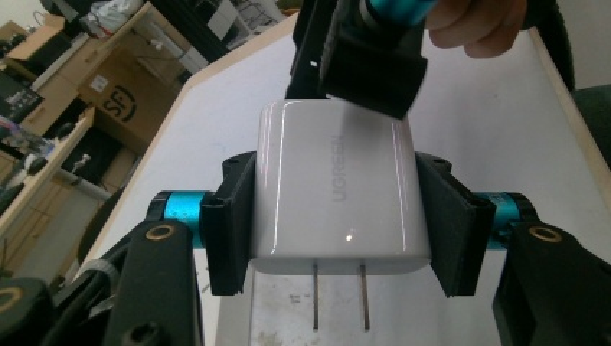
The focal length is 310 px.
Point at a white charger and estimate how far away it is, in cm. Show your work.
Location: (337, 216)
Endpoints: (255, 188), (418, 188)
Size in pixels = 418 - 255 = 163 px
Physical size ≈ 4.7 cm
Depth = focal length * physical size / size in pixels = 310 * 4.7 / 163 = 8.9 cm
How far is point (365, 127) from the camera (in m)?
0.098
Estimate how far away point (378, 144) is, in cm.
9.4
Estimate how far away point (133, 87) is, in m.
2.435
